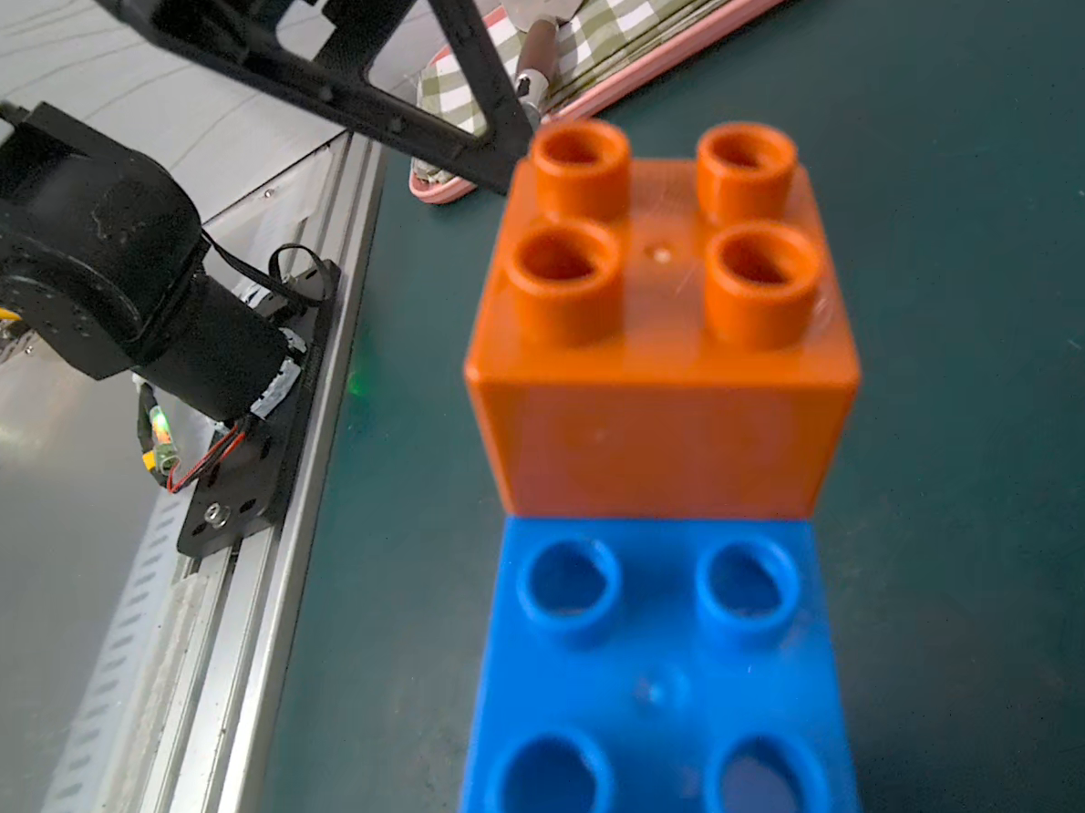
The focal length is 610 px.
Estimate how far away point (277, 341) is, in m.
0.358
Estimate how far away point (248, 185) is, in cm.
65.0
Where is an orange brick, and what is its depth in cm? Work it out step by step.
Position in the image: (664, 369)
Edges: (477, 318), (847, 321)
Apparent size = √((847 − 477)² + (321 − 318)²) = 370 px
True size ≈ 4.0 cm
Distance from the camera = focal length × true size / apparent size = 610 × 4.0 / 370 = 6.6 cm
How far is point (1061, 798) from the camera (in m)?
0.143
